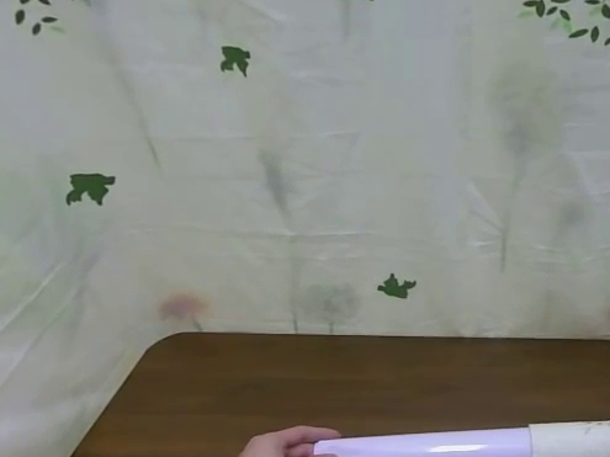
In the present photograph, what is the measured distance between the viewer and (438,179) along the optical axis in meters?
0.648

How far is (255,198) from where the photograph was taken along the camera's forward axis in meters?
0.722

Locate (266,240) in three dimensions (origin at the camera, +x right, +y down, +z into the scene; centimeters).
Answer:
(-4.2, 1.7, 76.2)

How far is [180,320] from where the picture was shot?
2.910 ft

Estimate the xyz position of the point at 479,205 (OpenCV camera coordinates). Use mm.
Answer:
(191, -33, 652)

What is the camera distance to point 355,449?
1.932 ft

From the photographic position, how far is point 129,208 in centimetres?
77.7

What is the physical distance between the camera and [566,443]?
1.751 feet

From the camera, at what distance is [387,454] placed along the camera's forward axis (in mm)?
574

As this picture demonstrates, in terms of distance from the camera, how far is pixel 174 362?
867 millimetres

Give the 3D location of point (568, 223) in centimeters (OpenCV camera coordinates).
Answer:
(28.5, -1.2, 61.6)

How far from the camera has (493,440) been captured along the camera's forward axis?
21.86 inches

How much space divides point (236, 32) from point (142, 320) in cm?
44.2
